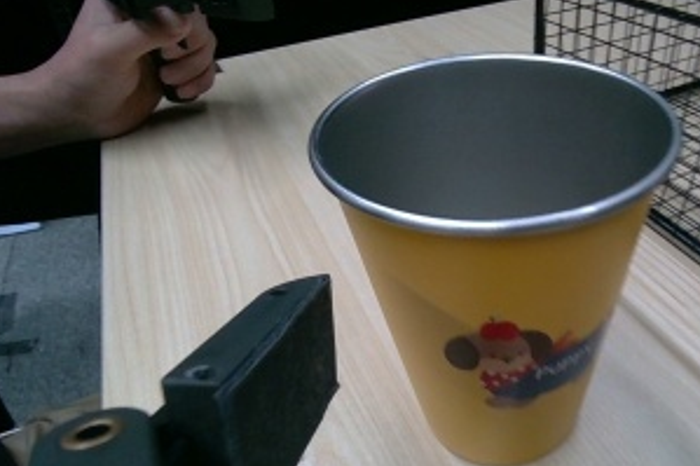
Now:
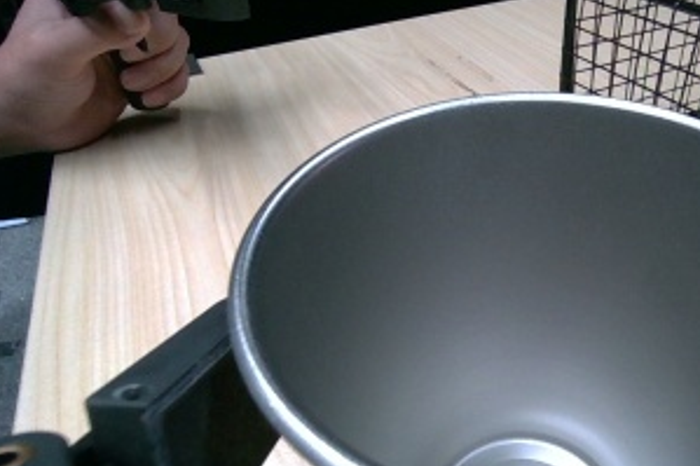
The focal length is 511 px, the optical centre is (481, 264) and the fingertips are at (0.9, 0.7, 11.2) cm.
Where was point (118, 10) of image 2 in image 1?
[166, 14]
